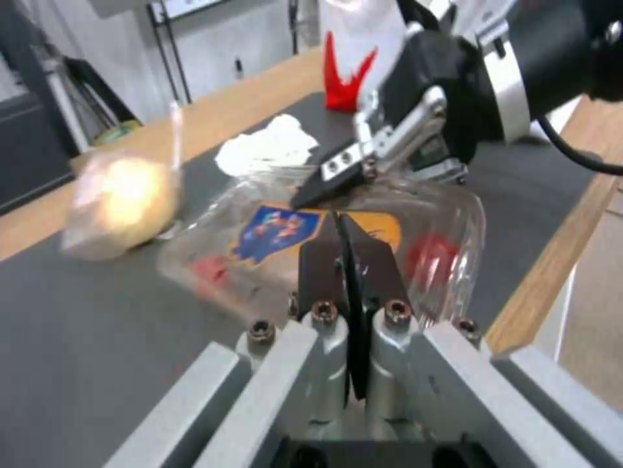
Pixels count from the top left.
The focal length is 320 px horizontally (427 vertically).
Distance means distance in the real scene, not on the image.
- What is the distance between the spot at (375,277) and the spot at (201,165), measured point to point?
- They're about 0.356m apart.
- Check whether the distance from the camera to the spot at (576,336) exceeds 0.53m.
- yes
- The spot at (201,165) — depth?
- It's roughly 0.415m from the lens.
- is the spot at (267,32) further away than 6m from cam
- no
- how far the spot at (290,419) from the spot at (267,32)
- Estimated: 3.618m.
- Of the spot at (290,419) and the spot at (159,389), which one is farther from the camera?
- The farther one is the spot at (159,389).
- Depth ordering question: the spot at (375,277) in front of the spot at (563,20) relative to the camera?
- yes
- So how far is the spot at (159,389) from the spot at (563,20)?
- The distance is about 0.268m.
